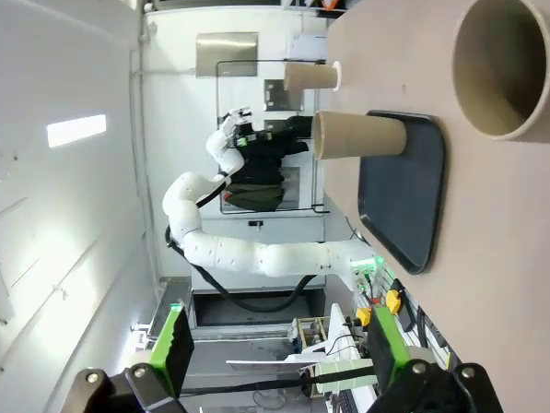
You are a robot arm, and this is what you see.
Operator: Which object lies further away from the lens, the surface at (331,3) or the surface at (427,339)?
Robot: surface at (331,3)
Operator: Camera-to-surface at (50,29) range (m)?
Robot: 1.75
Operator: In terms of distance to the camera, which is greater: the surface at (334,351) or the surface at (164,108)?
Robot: surface at (164,108)
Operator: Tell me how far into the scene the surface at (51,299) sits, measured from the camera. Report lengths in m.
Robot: 1.91
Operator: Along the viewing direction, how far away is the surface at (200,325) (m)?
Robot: 5.36
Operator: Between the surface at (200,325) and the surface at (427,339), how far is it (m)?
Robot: 5.21
